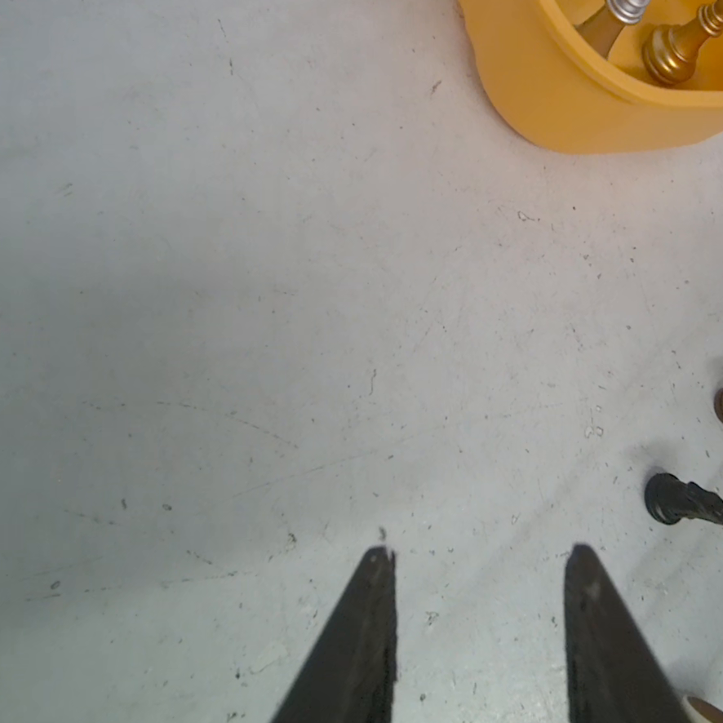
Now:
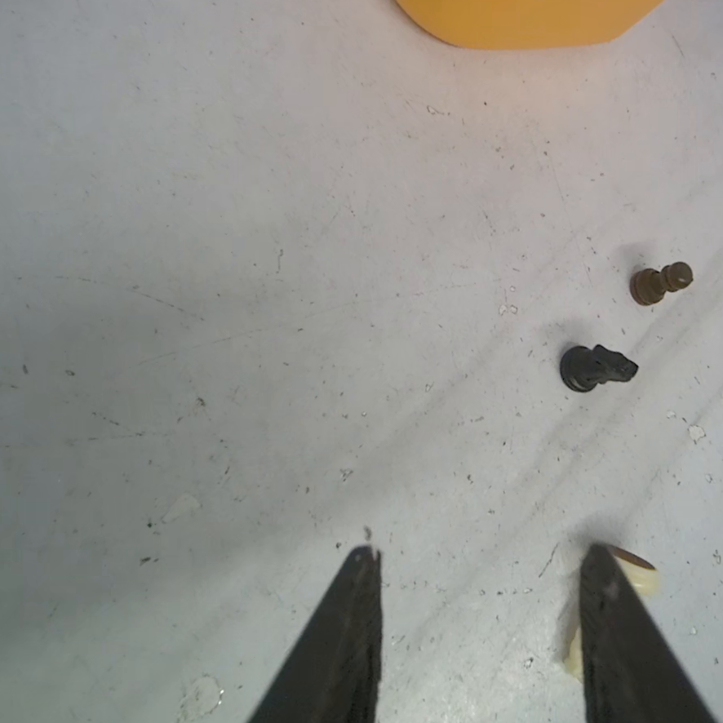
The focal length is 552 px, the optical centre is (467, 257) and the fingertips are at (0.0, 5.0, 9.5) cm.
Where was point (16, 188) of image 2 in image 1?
[124, 307]
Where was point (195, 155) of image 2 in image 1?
[294, 269]
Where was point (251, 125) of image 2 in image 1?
[349, 235]
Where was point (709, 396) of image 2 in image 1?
out of view
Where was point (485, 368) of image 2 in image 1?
[571, 497]
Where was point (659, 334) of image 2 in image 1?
out of view
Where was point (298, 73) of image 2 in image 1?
[395, 179]
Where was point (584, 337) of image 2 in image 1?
[669, 461]
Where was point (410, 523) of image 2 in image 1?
[494, 672]
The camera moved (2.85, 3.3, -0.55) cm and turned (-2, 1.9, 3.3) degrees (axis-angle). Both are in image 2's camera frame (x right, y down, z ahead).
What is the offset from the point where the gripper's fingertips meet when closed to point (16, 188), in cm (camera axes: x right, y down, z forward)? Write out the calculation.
In image 1: (124, 307)
Lens distortion: small
Corrected for the turn = (124, 307) rotated by (2, -1.9, -3.3) degrees = (102, 309)
Disparity in y = 309 - 188 = 121 px
Pixels from centre = 309 - 257 = 52 px
Depth = (focal length * move down - pixels from centre * move ahead) / disparity = (552 * 3.3 - 52 * (-0.55)) / 121 = (1821.6 - (-28.6)) / 121 = 1850.2 / 121 = 15.3 cm
Right of the camera ≈ -12.6 cm
Down from the camera ≈ -1.8 cm
Offset = (right, down, depth) - fingertips = (-12.6, -1.8, 15.3) - (0.0, 5.0, 9.5) = (-12.6, -6.8, 5.8) cm
Would closing now pinch that exact spot? no
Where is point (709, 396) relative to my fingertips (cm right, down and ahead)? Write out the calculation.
In image 1: out of view, so can't triangulate
Depth by eye ≈ 25.6 cm
Right of the camera ≈ 11.2 cm
Down from the camera ≈ 6.0 cm
Offset = (right, down, depth) - fingertips = (11.2, 6.0, 25.6) - (0.0, 5.0, 9.5) = (11.2, 1.0, 16.1) cm
Would closing now pinch that exact spot? no
